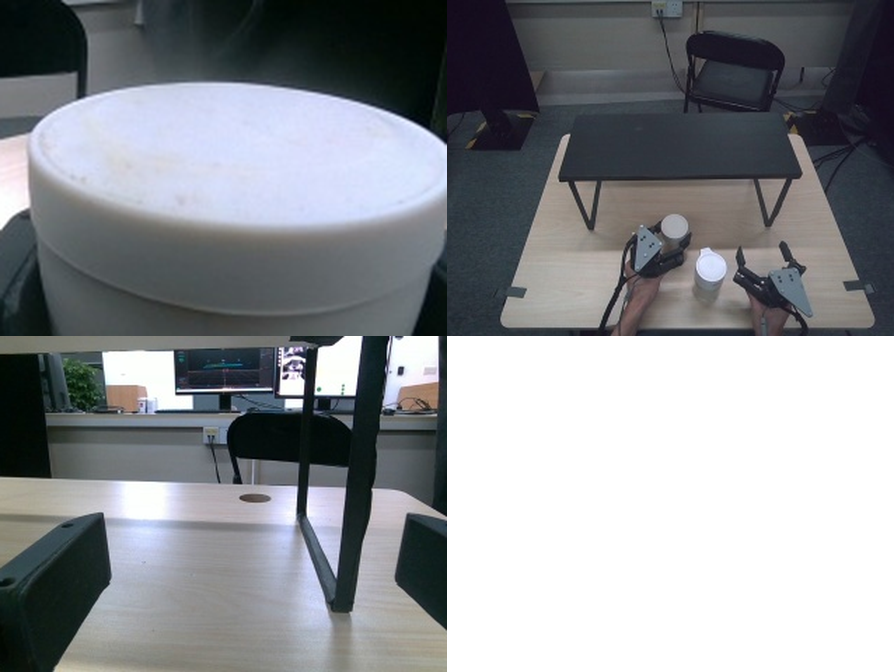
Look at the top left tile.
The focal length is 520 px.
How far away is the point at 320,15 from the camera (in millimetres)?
1411

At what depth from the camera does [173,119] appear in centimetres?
8.5

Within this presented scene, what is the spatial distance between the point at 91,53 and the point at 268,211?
173.7 centimetres

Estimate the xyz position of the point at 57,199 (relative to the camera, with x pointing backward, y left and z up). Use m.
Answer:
(-0.061, 0.020, -0.004)

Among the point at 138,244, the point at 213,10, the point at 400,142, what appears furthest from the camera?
the point at 213,10

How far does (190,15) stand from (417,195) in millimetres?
1607

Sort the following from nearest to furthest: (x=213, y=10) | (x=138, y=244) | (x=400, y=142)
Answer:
1. (x=138, y=244)
2. (x=400, y=142)
3. (x=213, y=10)

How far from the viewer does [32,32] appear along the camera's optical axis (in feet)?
3.016

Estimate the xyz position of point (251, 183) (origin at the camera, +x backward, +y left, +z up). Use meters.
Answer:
(-0.063, -0.003, -0.002)

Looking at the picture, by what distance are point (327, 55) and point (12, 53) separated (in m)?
0.826

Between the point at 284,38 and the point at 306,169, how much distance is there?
1.494m

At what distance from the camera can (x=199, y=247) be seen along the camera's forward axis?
0.055m

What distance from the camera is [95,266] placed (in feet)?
0.197

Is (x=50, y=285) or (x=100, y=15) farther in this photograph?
(x=100, y=15)

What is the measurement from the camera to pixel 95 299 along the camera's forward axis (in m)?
0.063

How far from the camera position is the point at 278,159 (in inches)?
2.82

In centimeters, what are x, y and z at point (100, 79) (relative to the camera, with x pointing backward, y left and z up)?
(-174.5, 42.1, 30.2)

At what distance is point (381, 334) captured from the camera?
6.8 cm

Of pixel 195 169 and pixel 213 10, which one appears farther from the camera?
pixel 213 10

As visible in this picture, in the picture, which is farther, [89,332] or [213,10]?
[213,10]

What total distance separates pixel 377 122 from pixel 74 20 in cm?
96.1

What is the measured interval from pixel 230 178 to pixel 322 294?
1.7cm

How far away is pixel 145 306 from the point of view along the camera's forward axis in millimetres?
59
